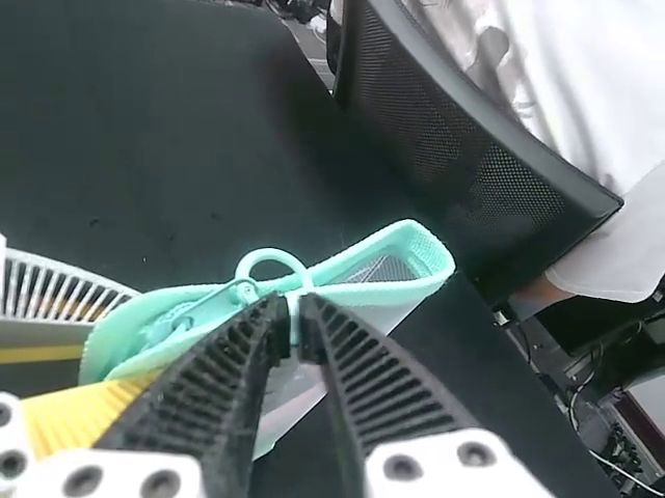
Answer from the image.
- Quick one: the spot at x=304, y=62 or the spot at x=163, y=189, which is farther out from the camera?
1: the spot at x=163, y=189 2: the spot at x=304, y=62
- 2
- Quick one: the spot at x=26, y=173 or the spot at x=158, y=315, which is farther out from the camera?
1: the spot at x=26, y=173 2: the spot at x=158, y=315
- 1
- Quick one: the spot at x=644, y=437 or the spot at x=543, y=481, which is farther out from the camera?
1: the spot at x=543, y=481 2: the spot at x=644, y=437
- 2
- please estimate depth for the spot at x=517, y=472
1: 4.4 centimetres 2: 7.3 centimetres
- 2
